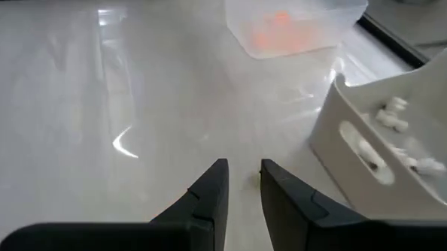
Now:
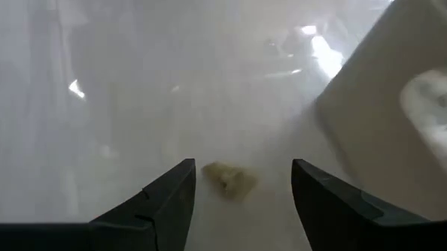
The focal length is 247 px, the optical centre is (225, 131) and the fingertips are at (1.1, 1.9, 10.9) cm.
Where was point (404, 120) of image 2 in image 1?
[345, 141]
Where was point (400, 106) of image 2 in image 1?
[341, 135]
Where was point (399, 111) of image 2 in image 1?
[342, 137]
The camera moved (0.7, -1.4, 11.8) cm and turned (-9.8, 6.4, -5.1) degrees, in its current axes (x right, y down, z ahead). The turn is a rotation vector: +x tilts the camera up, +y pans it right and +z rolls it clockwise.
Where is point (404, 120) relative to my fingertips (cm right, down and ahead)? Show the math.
Same point in image 1: (345, 141)
Lens distortion: small
Without the rotation = (345, 141) rotated by (9.8, -6.4, 5.1) degrees = (313, 108)
Shift in x = 313 - 404 = -91 px
Pixels from centre = 313 - 225 = 88 px
Depth = (focal length * move right - pixels from centre * move ahead) / shift = (247 * 0.7 - 88 * 11.8) / (-91) = (172.9 - 1038.4) / (-91) = -865.5 / (-91) = 9.5 cm
Right of the camera = (x - centre x) * depth / focal length = (404 - 225) * 9.5 / 247 = 6.9 cm
Down from the camera = (y - centre y) * depth / focal length = (120 - 131) * 9.5 / 247 = -0.4 cm
Offset = (right, down, depth) - fingertips = (6.9, -0.4, 9.5) - (1.1, 1.9, 10.9) = (5.8, -2.3, -1.4) cm
Would the fingertips close on that exact spot? no
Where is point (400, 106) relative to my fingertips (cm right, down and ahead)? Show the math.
Same point in image 1: (341, 135)
Lens distortion: small
Without the rotation = (341, 135) rotated by (9.8, -6.4, 5.1) degrees = (311, 102)
Shift in x = 311 - 400 = -89 px
Pixels from centre = 311 - 225 = 86 px
Depth = (focal length * move right - pixels from centre * move ahead) / shift = (247 * 0.7 - 86 * 11.8) / (-89) = (172.9 - 1014.8) / (-89) = -841.9 / (-89) = 9.5 cm
Right of the camera = (x - centre x) * depth / focal length = (400 - 225) * 9.5 / 247 = 6.7 cm
Down from the camera = (y - centre y) * depth / focal length = (106 - 131) * 9.5 / 247 = -1.0 cm
Offset = (right, down, depth) - fingertips = (6.7, -1.0, 9.5) - (1.1, 1.9, 10.9) = (5.6, -2.9, -1.4) cm
Would the fingertips close on that exact spot? no
